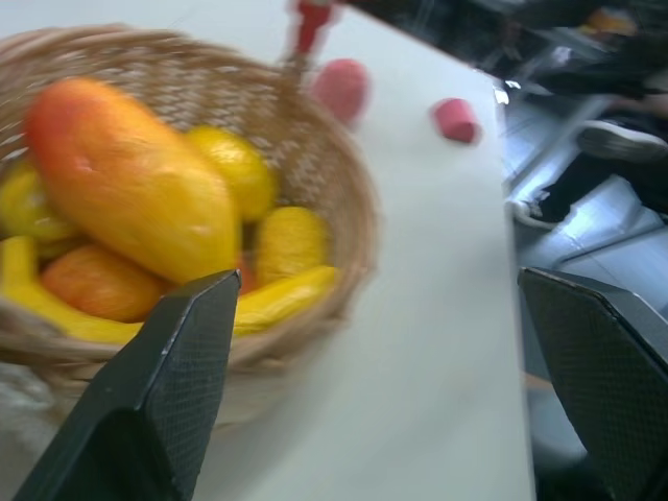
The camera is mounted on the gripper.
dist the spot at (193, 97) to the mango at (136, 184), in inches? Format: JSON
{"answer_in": 4.3}

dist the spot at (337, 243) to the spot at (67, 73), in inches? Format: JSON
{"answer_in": 6.4}

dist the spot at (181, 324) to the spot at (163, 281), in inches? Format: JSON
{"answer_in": 5.6}

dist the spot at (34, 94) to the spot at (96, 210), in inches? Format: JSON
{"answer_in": 3.0}

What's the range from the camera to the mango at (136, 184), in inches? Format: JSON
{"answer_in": 6.7}

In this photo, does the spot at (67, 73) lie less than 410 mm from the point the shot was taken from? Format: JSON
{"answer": true}

